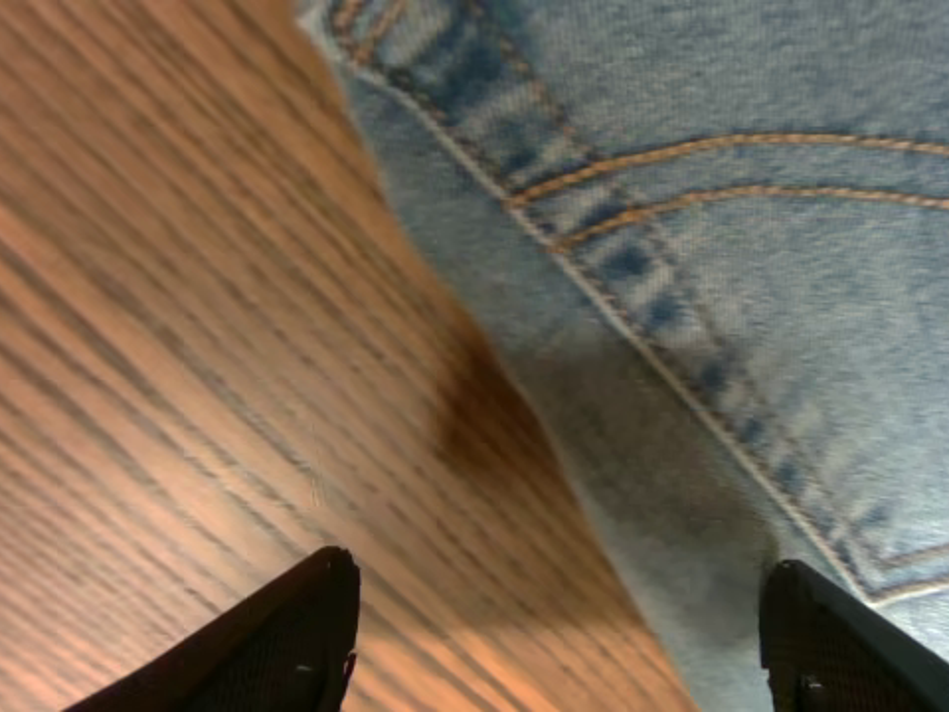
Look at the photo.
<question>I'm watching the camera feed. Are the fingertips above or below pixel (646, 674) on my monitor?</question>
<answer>In the photo, the fingertips are above pixel (646, 674).</answer>
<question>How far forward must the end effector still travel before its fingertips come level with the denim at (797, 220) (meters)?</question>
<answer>Roughly 0.044 meters ahead of the tips.</answer>
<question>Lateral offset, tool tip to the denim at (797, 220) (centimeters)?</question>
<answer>Approximately 4.3 centimeters to the right.</answer>
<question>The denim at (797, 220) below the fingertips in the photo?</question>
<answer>No.</answer>
